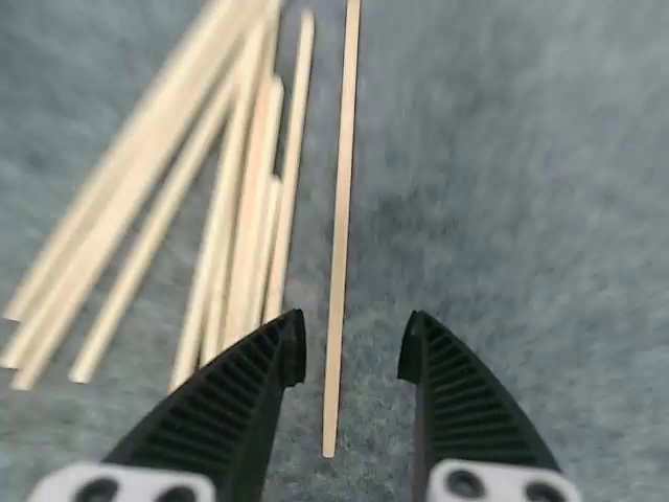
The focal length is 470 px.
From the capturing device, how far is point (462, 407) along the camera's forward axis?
9.4cm

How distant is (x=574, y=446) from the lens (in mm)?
212

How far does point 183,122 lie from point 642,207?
21.4 cm

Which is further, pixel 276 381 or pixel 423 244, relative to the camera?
pixel 423 244

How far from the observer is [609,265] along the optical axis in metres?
0.222

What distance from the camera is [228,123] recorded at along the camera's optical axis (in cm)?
19.9

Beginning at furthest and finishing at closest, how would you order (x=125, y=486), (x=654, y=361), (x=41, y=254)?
(x=654, y=361) > (x=41, y=254) > (x=125, y=486)

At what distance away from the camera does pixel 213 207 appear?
0.638 feet

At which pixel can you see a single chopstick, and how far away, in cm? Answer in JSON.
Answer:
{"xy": [340, 231], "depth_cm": 20.2}

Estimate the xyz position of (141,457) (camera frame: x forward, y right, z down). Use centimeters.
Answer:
(8.0, -3.1, 3.5)

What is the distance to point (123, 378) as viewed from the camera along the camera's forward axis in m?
0.183

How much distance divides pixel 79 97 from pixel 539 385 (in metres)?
0.229

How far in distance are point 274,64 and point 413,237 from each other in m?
0.096

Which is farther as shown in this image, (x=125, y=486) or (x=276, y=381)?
(x=276, y=381)

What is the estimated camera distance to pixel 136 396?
184 millimetres

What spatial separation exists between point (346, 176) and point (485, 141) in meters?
0.067

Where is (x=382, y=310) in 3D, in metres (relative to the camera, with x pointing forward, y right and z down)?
(0.203, 0.022, 0.027)

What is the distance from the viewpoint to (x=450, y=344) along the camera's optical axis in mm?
115
